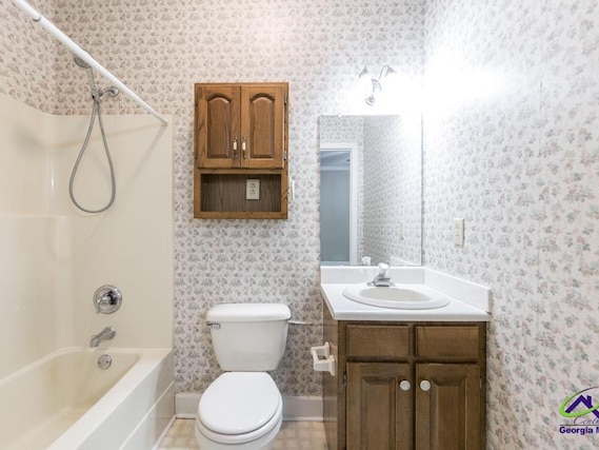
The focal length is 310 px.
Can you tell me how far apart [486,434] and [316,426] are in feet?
3.20

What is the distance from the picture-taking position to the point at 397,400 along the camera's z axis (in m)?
1.30

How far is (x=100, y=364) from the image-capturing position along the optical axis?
1851 millimetres

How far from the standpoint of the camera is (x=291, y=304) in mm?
1977

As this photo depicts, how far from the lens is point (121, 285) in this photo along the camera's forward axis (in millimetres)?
1929

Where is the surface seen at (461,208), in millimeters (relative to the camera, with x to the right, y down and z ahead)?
(777, -81, 1532)

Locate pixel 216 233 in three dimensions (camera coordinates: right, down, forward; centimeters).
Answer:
(-53, 5, 196)

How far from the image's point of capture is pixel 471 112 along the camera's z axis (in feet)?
4.78

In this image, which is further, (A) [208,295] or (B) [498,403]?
(A) [208,295]

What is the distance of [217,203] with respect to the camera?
77.7 inches

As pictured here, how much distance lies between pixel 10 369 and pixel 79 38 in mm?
1978

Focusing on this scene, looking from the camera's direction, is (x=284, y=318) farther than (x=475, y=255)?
Yes

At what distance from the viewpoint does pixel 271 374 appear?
197cm

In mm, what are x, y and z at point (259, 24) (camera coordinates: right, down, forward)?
(-255, -1258, 1947)

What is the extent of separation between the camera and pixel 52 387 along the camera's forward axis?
1752 millimetres

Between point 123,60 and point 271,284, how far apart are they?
1708 millimetres

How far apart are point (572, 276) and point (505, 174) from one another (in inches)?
17.4

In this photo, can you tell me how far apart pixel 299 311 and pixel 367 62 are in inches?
64.0

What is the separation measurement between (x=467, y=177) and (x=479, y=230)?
0.26 metres

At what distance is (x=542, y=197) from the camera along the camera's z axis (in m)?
1.04
